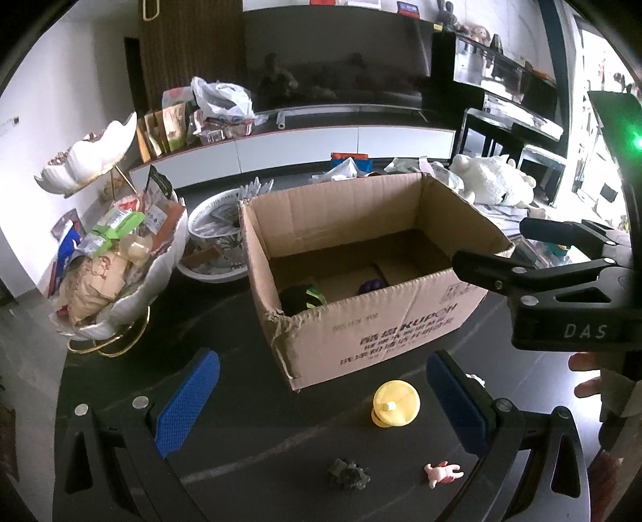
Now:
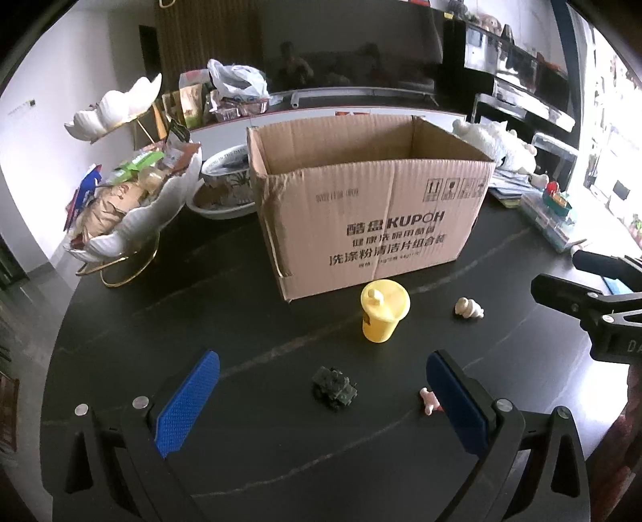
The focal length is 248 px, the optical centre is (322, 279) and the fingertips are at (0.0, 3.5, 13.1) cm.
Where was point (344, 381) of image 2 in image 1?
[359, 472]
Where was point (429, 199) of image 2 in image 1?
[446, 299]
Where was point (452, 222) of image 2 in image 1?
[462, 307]
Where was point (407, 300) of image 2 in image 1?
[417, 400]
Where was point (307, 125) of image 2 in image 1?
[308, 194]
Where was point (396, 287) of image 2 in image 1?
[407, 389]
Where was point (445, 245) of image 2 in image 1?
[452, 323]
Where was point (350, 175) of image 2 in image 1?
[371, 304]
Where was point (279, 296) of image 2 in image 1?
[285, 383]
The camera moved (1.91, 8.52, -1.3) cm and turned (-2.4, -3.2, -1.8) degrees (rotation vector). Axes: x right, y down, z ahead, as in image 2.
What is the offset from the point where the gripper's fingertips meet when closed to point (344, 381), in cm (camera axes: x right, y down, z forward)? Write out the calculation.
Same point in image 1: (359, 472)
Lens distortion: too large to triangulate
Estimated depth ≈ 18.6 cm
Right of the camera ≈ 1.8 cm
Down from the camera ≈ 8.2 cm
From the fingertips = (right, down, depth) - fingertips = (1.8, 8.2, 18.6) - (0.0, 3.5, 13.1) = (1.8, 4.7, 5.5) cm
Between the fingers? no
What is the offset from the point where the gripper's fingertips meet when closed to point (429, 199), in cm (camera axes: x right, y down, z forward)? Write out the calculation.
Same point in image 1: (446, 299)
Lens distortion: too large to triangulate
Estimated depth ≈ 20.0 cm
Right of the camera ≈ 9.7 cm
Down from the camera ≈ -7.2 cm
From the fingertips = (right, down, depth) - fingertips = (9.7, -7.2, 20.0) - (0.0, 3.5, 13.1) = (9.7, -10.7, 6.9) cm
Between the fingers? no
